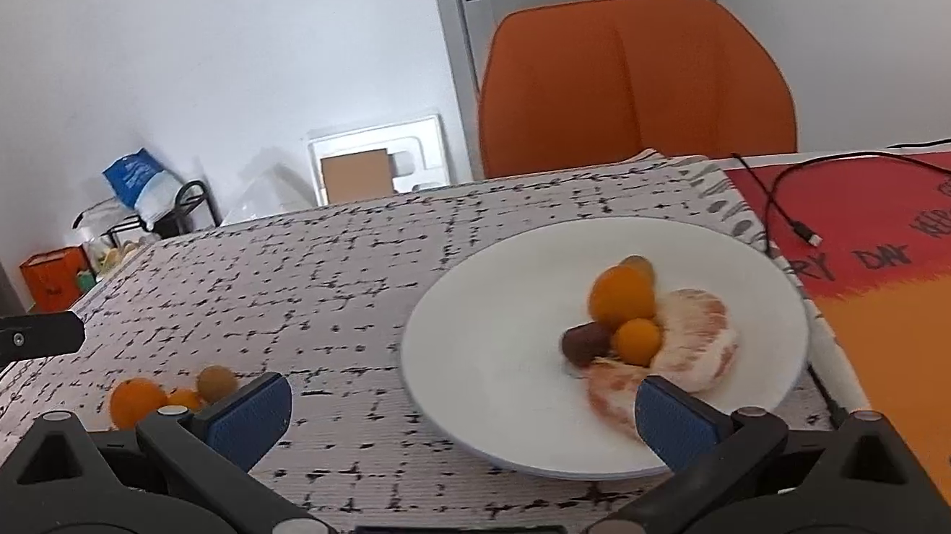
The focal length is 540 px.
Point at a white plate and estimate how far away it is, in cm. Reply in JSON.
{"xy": [487, 373], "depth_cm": 27.9}
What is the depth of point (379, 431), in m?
0.266
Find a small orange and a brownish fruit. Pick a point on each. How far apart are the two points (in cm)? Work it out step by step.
Small orange: at (623, 291), depth: about 27.5 cm
Brownish fruit: at (587, 340), depth: about 26.5 cm
Difference in the image plane: about 3.2 cm
Depth difference = 27.5 - 26.5 = 1.0 cm
Total distance = sqrt(difference in the image plane^2 + depth difference^2) = sqrt(3.2^2 + 1.0^2) = 3.4 cm
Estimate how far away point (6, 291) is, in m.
2.050
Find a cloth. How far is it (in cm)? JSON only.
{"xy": [310, 298], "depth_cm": 39.7}
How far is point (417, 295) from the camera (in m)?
0.371
